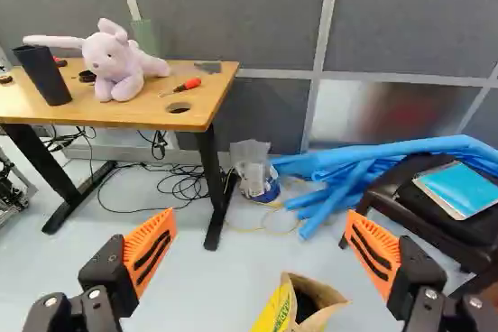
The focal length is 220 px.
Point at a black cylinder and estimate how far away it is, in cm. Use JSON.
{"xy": [36, 59], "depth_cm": 57.5}
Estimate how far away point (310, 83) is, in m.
1.125
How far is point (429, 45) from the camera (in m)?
0.979
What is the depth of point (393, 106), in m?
1.165
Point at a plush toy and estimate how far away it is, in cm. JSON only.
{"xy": [114, 58], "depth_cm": 63.9}
